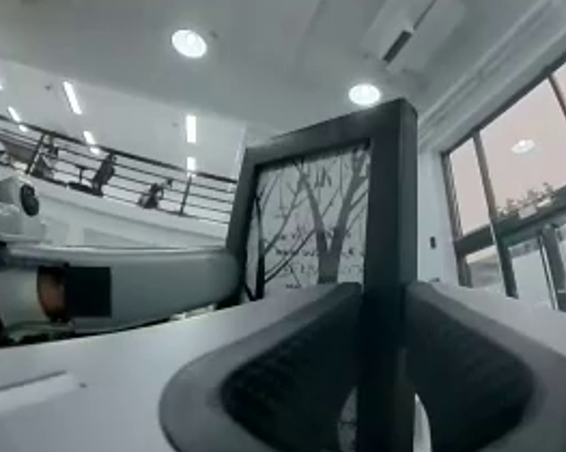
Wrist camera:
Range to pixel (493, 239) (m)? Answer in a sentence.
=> It's roughly 4.15 m from the lens.
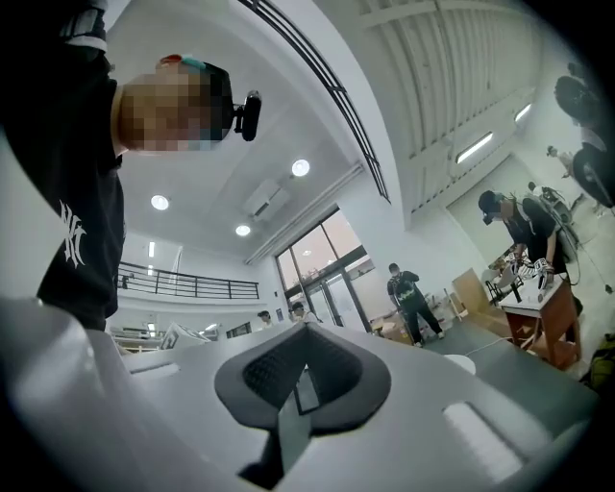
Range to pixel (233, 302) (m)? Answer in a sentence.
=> It's roughly 4.68 m from the lens.
